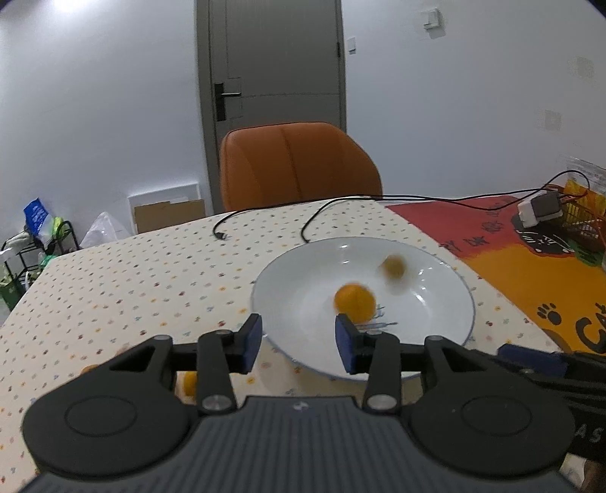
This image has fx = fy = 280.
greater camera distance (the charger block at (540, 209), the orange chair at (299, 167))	The orange chair
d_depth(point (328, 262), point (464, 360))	247 mm
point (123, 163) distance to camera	1382 mm
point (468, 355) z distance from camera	78 mm
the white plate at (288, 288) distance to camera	291 mm
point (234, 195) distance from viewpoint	562 mm
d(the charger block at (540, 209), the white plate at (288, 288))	540 mm
